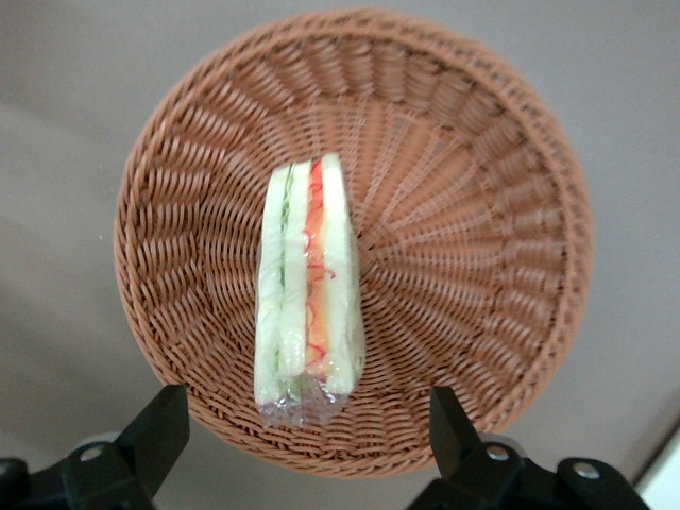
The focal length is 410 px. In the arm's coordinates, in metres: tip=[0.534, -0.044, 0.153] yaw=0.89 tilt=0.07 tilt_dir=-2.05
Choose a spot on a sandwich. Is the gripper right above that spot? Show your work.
Sandwich: pixel (307, 303)
Where the gripper would land: (321, 359)
Offset right in the picture ≈ -0.009 m
Offset up in the picture ≈ 0.022 m
Picture right, in the arm's axes = (cos(yaw), sin(yaw)) = (cos(0.89), sin(0.89)) = (0.629, 0.777)
Picture up, in the arm's axes = (-sin(yaw), cos(yaw)) = (-0.777, 0.629)
Move = offset right · picture right + offset up · picture up = -0.009 · (0.629, 0.777) + 0.022 · (-0.777, 0.629) = (-0.023, 0.007) m
Target = tip + move = (0.534, -0.044) + (-0.023, 0.007) = (0.511, -0.037) m
Length of the move = √((-0.023)² + 0.007²) = 0.024 m
Lined up (within 0.02 m)? 0.024 ≥ 0.02, so no
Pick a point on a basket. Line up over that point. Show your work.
Basket: pixel (478, 266)
Where the gripper would land: (321, 359)
Offset right in the picture ≈ 0.099 m
Offset up in the picture ≈ 0.024 m
Picture right, in the arm's axes = (cos(yaw), sin(yaw)) = (cos(0.89), sin(0.89)) = (0.629, 0.777)
Picture up, in the arm's axes = (-sin(yaw), cos(yaw)) = (-0.777, 0.629)
Move = offset right · picture right + offset up · picture up = 0.099 · (0.629, 0.777) + 0.024 · (-0.777, 0.629) = (0.044, 0.092) m
Target = tip + move = (0.534, -0.044) + (0.044, 0.092) = (0.578, 0.048) m
Length of the move = √(0.044² + 0.092²) = 0.102 m
Lined up before the move (within 0.02 m)? 0.102 ≥ 0.02, so no
